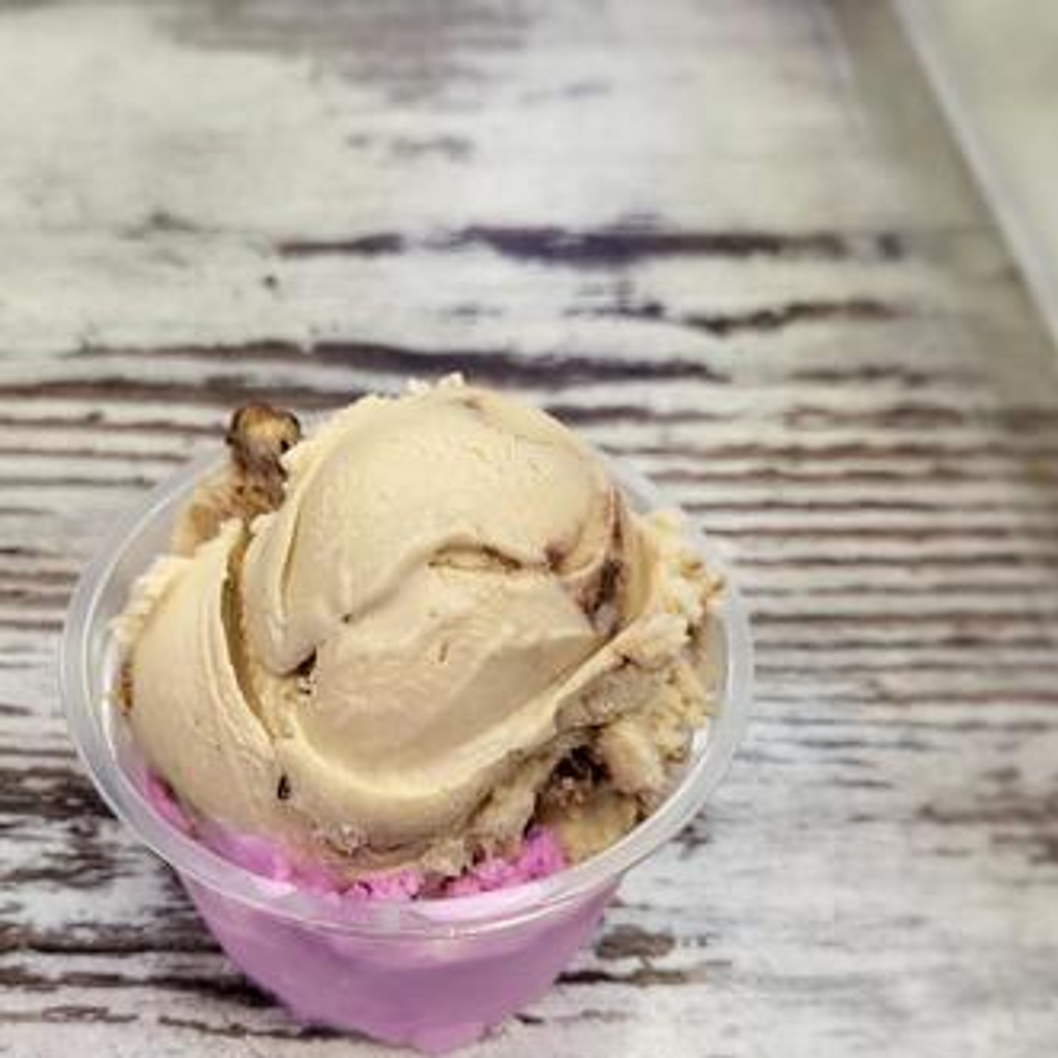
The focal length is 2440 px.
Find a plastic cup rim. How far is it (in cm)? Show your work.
Pixel: (378, 915)
Opposite edges: (65, 717), (711, 794)
Apparent span = √((711 − 65)² + (794 − 717)²) = 651 px
True span ≈ 7.8 cm
Depth = focal length × true span ÷ apparent span = 2440 × 7.8 ÷ 651 = 29.2 cm
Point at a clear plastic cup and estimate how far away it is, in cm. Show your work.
Pixel: (378, 938)
Opposite edges: (71, 733), (602, 912)
Apparent span = √((602 − 71)² + (912 − 733)²) = 560 px
True span ≈ 6.9 cm
Depth = focal length × true span ÷ apparent span = 2440 × 6.9 ÷ 560 = 30.1 cm
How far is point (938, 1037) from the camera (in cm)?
32.3
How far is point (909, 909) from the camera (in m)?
0.34
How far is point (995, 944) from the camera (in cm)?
33.3
